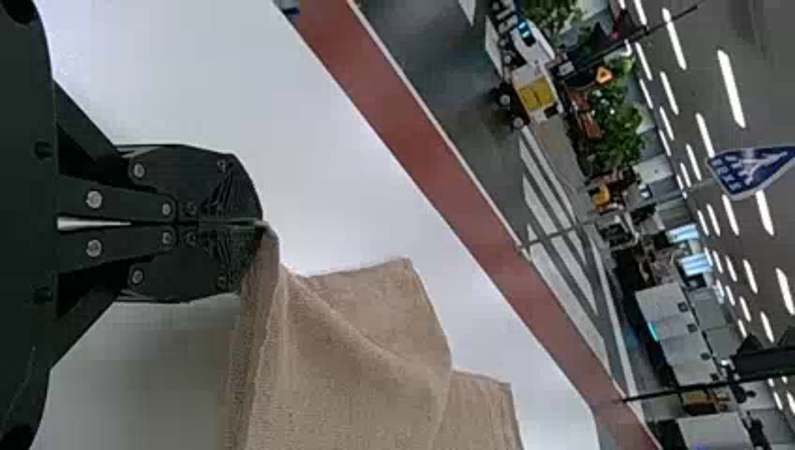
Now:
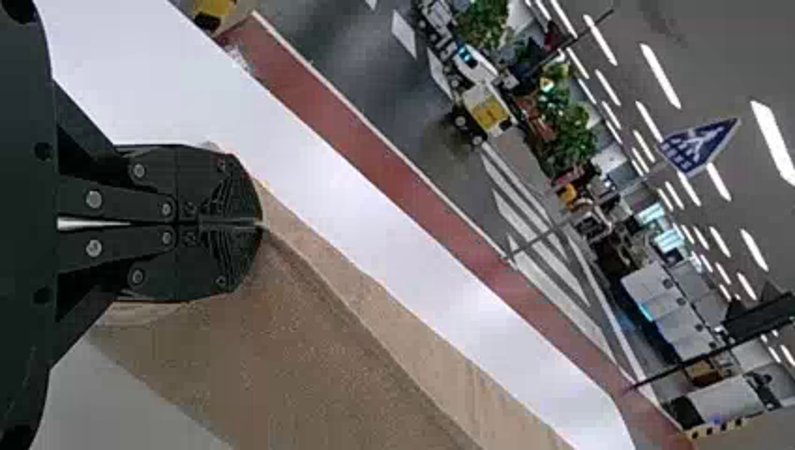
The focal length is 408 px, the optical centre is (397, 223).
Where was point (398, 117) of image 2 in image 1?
[439, 81]
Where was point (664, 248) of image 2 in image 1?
[689, 271]
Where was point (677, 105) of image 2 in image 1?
[741, 124]
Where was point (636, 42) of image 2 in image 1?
[713, 46]
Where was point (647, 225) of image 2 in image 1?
[677, 244]
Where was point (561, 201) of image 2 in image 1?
[591, 201]
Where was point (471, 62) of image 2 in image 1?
[529, 40]
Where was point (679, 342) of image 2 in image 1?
[681, 367]
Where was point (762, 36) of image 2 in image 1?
out of view
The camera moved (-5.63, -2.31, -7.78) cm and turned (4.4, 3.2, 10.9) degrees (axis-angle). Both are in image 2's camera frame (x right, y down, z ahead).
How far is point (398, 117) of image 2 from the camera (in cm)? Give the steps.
Match in image 1: (439, 81)
Lens distortion: small
Corrected for the turn = (439, 81) rotated by (-4.4, -3.2, -10.9) degrees = (392, 112)
Shift in x = 392 - 398 = -6 px, too small to triangulate
Depth ≈ 384.7 cm
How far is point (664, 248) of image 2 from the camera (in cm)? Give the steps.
Match in image 1: (689, 271)
Lens distortion: small
Corrected for the turn = (689, 271) rotated by (-4.4, -3.2, -10.9) degrees = (664, 248)
Shift in x = 664 - 664 = 0 px, too small to triangulate
Depth ≈ 815.3 cm
